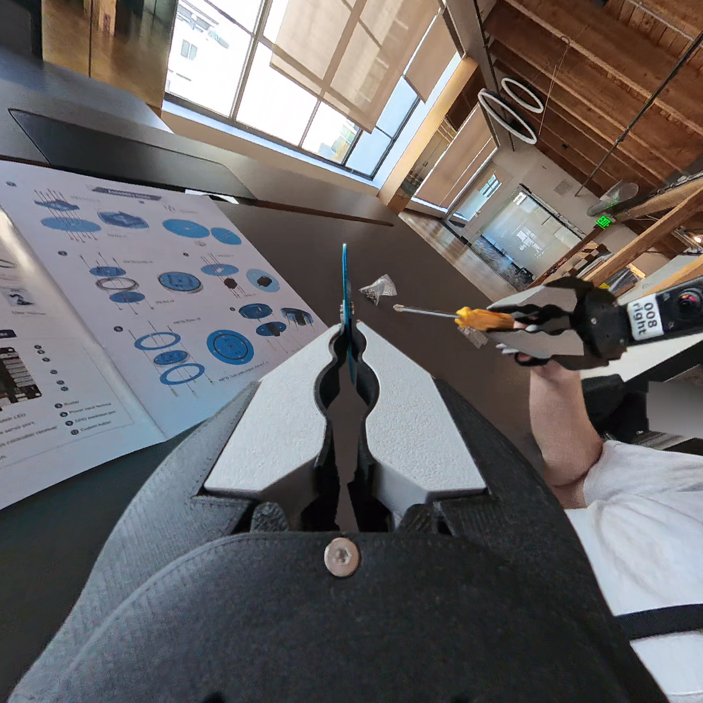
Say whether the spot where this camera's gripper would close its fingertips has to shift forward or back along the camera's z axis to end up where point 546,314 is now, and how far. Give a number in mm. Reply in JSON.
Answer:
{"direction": "forward", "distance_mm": 141}

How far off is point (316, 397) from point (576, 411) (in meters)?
0.43

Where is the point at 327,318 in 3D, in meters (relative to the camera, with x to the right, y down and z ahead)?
(-0.030, -0.041, 0.371)

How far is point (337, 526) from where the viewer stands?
0.21 meters

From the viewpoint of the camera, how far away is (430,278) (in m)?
0.75

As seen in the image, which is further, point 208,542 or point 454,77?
point 454,77

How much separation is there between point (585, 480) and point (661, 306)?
241mm

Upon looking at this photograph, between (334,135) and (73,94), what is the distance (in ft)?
14.44

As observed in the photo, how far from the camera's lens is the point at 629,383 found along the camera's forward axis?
8.821 feet

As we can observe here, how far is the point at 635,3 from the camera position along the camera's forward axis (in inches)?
100.29

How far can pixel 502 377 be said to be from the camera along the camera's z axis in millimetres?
577

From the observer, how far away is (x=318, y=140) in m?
4.61

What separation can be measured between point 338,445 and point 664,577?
0.27 metres

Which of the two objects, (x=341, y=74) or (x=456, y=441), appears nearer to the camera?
(x=456, y=441)

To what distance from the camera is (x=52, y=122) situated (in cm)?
32.3

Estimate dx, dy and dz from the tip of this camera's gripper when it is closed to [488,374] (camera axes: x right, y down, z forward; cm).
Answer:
(25.5, 5.7, 39.5)

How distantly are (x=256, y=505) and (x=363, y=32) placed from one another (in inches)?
212.35

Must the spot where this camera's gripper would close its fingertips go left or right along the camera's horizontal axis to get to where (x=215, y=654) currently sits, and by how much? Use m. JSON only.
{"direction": "left", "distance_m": 0.018}

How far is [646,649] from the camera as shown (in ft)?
0.66

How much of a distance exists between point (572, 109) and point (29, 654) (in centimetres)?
721.9

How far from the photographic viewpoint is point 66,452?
143mm

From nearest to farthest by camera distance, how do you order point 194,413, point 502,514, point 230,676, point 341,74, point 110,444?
1. point 230,676
2. point 502,514
3. point 110,444
4. point 194,413
5. point 341,74

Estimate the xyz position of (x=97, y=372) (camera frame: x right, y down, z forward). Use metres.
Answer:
(-0.155, 0.013, 0.180)

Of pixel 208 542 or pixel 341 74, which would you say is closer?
pixel 208 542

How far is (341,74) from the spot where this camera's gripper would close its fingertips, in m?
5.27

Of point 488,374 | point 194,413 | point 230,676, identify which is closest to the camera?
point 230,676

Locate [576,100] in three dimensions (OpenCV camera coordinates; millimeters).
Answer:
(3610, -4033, 4732)
